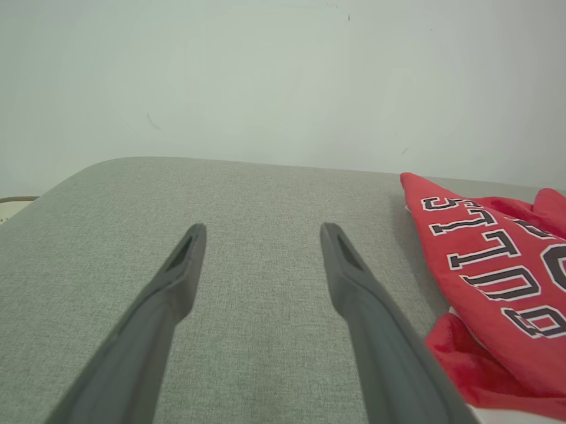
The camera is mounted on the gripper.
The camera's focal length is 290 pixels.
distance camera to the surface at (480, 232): 25.2 cm
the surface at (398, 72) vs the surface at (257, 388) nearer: the surface at (257, 388)
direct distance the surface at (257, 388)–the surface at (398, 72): 62.6 cm
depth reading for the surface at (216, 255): 25.2 cm
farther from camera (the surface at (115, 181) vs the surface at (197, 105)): the surface at (197, 105)
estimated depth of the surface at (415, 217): 27.7 cm
